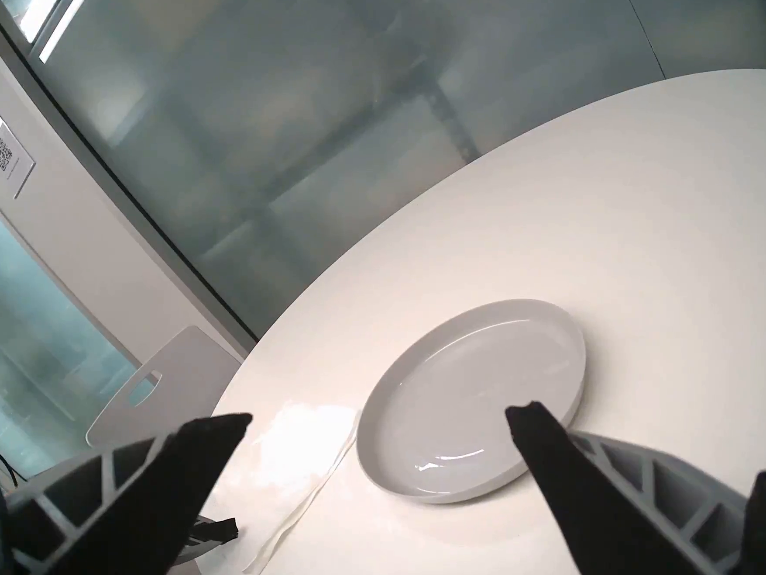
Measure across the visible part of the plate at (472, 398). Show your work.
Actual size ≈ 18.0 cm
Edges: (391, 493), (558, 307)
Apparent size = √((558 − 391)² + (493 − 307)²) = 250 px
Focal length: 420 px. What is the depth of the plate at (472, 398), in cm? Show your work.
Distance = focal length × actual size / apparent size = 420 × 18.0 / 250 = 30.2 cm
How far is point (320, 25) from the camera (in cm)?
90.5
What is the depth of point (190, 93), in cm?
105.4
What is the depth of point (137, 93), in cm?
107.8
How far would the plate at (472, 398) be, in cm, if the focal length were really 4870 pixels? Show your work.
Distance = focal length × actual size / apparent size = 4870 × 18.0 / 250 = 350.6 cm
